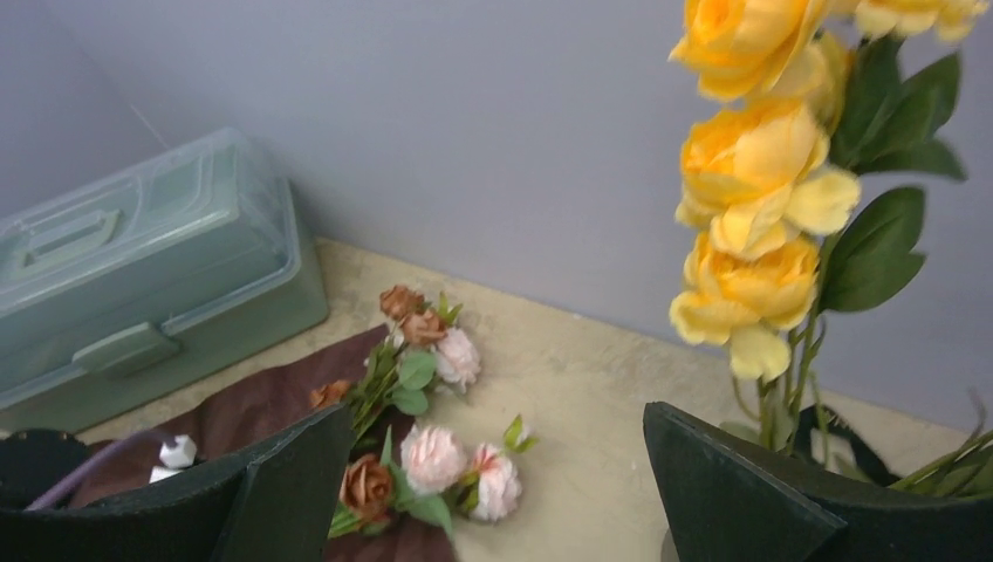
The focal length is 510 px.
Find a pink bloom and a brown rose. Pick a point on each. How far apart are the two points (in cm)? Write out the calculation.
Pink bloom: at (432, 451), depth ~ 47.1 cm
Brown rose: at (367, 485), depth ~ 45.2 cm
Offset in the image plane ~ 6.1 cm
Depth offset = 47.1 - 45.2 = 1.9 cm
Total distance = sqrt(offset in the image plane**2 + depth offset**2) = sqrt(6.1**2 + 1.9**2) = 6.4 cm
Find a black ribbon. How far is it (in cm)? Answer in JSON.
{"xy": [870, 463], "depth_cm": 44.2}
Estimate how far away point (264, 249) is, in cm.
57.9
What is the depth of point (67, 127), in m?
0.715
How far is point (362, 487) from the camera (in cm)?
44.8
